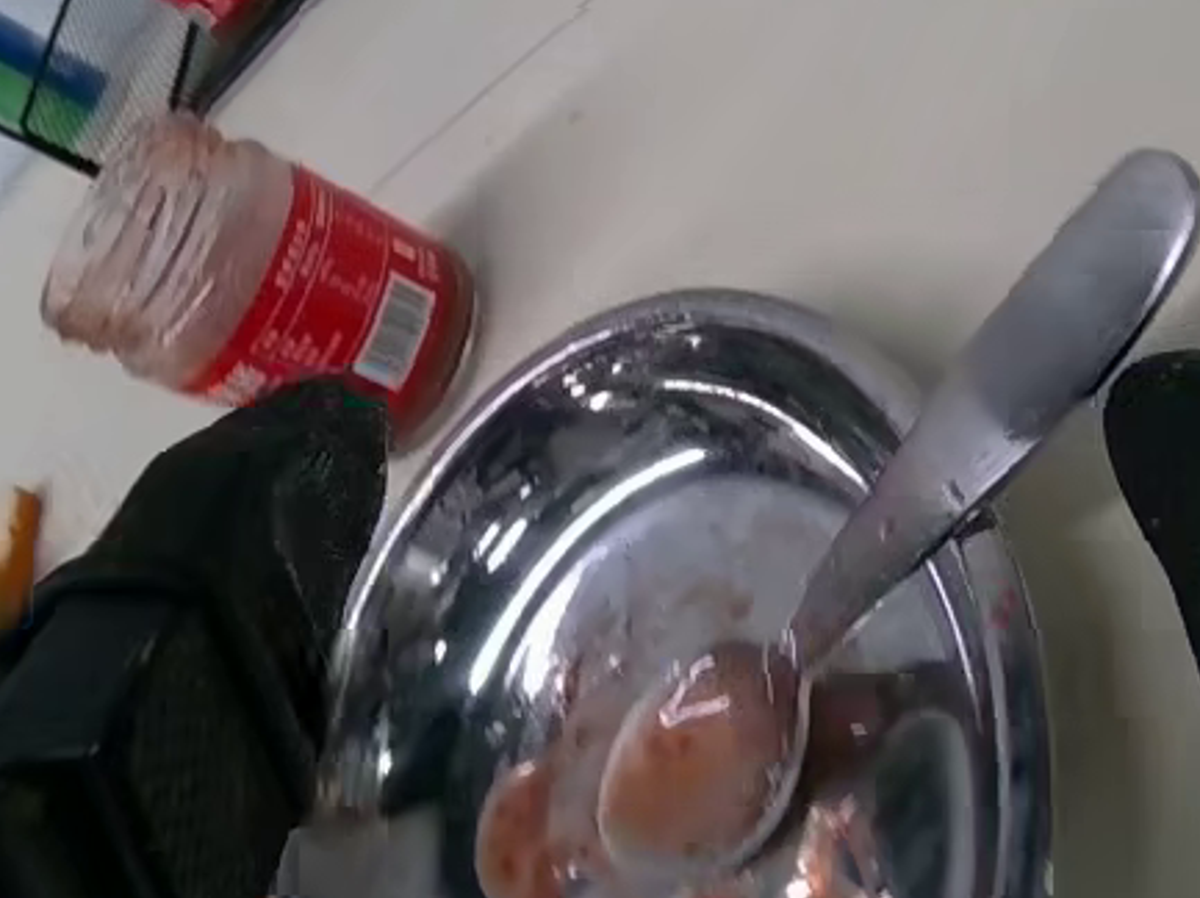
d(the spoon at pixel <705, 749>, the jar at pixel <231, 275>) - 13.2 cm
farther from lens, the handle at pixel <1076, 347> or the spoon at pixel <705, 749> - the spoon
range to the jar at pixel <231, 275> - 22.2 cm
